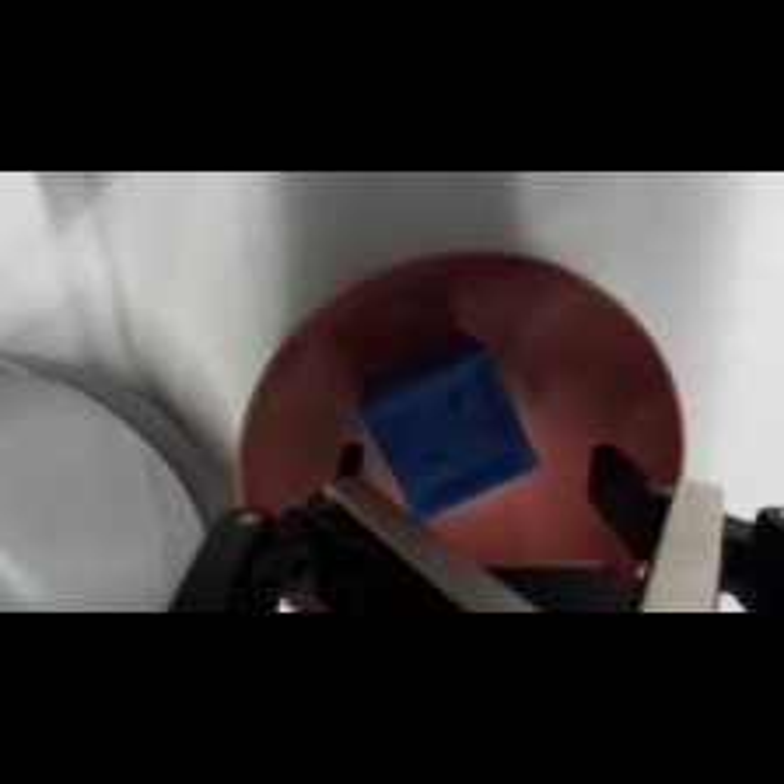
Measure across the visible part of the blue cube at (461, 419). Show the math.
Actual span ≈ 5.4 cm
Endpoints: (386, 457), (504, 398)
Span in the image = √((504 − 386)² + (457 − 398)²) = 132 px
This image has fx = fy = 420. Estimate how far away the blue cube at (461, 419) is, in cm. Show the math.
Distance from the camera = focal length × actual span / span in the image = 420 × 5.4 / 132 = 17.2 cm
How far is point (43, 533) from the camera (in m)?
0.216
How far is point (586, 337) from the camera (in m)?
0.173
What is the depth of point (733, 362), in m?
0.222
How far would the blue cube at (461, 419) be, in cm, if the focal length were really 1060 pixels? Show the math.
Distance from the camera = focal length × actual span / span in the image = 1060 × 5.4 / 132 = 43.4 cm
